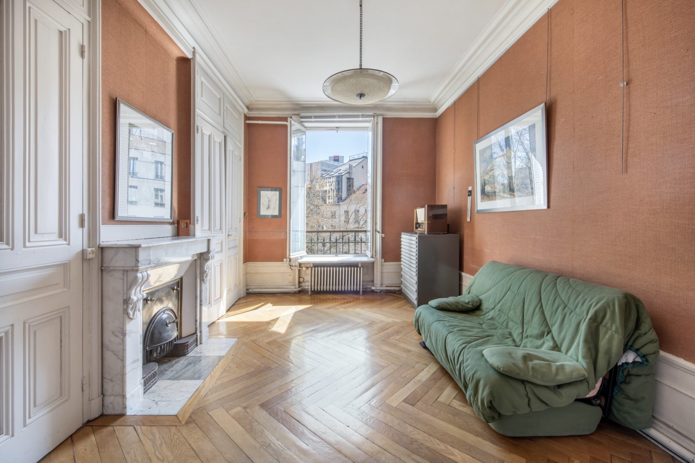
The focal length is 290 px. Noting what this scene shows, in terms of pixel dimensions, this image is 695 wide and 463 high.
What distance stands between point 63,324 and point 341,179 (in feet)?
15.2

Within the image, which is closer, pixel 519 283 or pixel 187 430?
pixel 187 430

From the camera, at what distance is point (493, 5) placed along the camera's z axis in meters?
2.67

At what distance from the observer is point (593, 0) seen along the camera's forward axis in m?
2.01

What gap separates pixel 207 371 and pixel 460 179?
3.68 m

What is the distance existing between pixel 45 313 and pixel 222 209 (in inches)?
95.0

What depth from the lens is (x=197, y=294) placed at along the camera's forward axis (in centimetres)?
286

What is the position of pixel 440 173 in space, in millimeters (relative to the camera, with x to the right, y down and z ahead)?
(1524, -960, 4793)

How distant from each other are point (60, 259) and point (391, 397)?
2.19 meters

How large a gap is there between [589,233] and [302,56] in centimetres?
344

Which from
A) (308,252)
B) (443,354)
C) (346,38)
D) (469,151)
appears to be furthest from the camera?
(308,252)

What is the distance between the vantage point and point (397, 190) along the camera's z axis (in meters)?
5.00

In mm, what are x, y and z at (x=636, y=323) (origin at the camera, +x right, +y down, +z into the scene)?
(1608, 509, 1623)

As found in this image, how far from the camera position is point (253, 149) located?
16.3ft

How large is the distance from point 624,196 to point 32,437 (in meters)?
3.54

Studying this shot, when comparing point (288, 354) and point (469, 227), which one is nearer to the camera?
point (288, 354)

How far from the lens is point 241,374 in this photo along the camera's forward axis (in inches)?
92.4

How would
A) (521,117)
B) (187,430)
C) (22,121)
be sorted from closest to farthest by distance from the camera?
1. (22,121)
2. (187,430)
3. (521,117)

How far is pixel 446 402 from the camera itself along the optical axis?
1985mm

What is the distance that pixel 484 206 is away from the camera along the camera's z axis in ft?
11.1

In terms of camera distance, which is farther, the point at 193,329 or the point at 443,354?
the point at 193,329

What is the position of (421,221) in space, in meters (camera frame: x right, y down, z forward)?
(1.08, -0.14, 4.26)

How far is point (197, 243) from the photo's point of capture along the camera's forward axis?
8.95 ft
